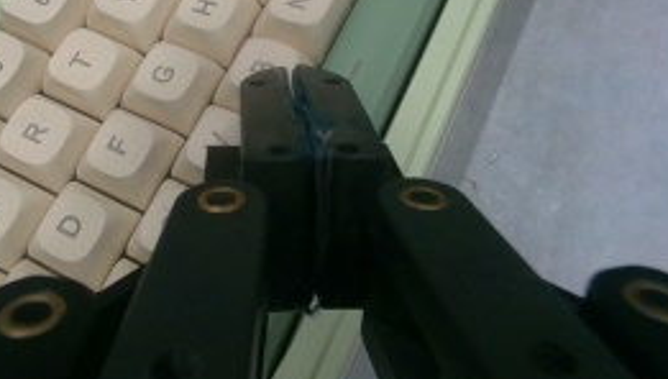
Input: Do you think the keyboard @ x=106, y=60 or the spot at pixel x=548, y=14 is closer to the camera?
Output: The keyboard @ x=106, y=60.
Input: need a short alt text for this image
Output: A black robot gripper hovering over the edge of a green keyboard with cream lettered keys.
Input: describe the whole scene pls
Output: A black two-fingered gripper reaches in from the bottom of the view, with its fingertips together over the edge of a keyboard. The keyboard has cream keycaps in a green case and sits at an angle on the left. A plain grayish-blue surface fills the right side.
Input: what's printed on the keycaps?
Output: They have single dark capital letters on them, such as T, G, R, F and D.
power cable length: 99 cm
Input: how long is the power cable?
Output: The power cable is 99 cm long.
